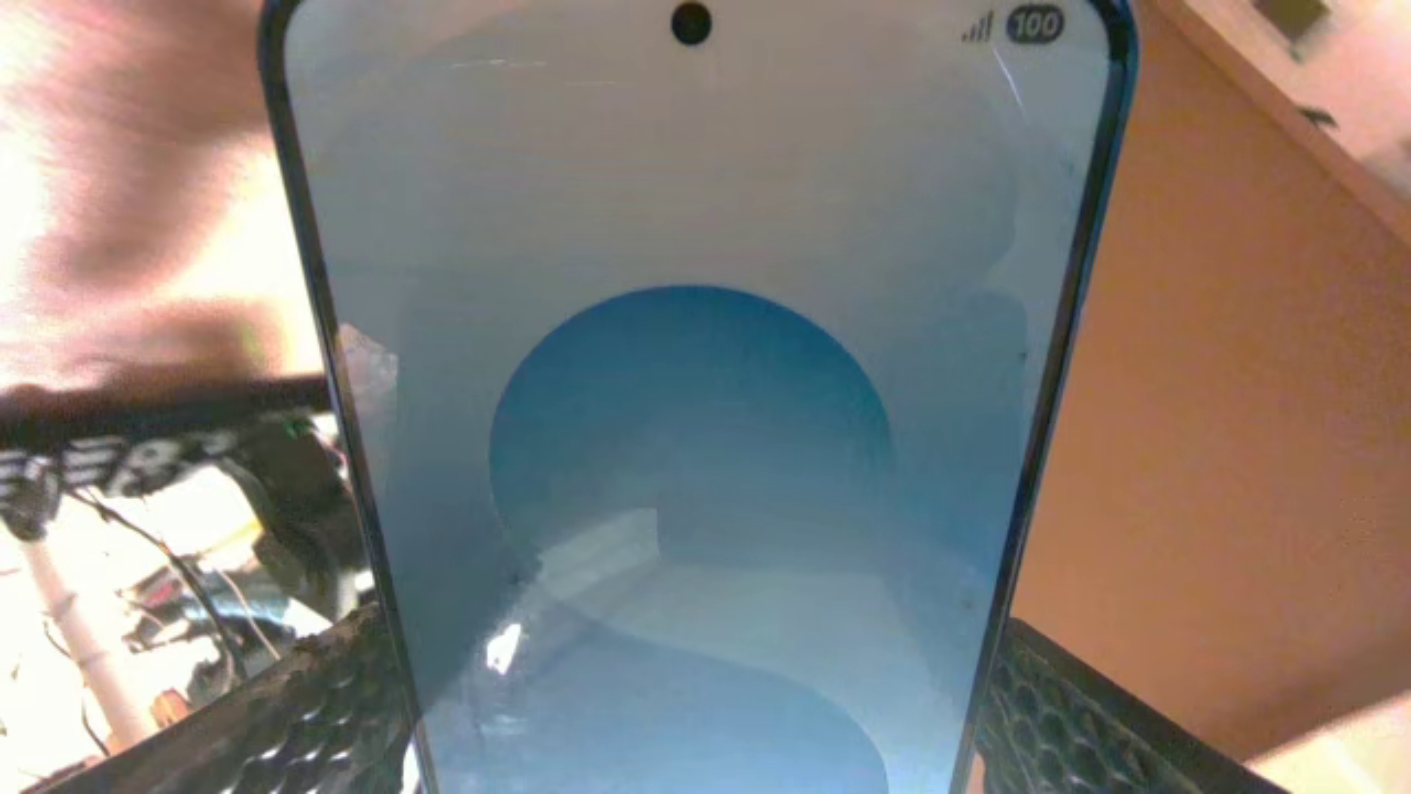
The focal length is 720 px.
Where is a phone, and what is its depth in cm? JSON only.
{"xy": [697, 223], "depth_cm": 6.8}
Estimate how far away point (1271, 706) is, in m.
0.718
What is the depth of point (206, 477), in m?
0.506
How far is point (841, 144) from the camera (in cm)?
6.5
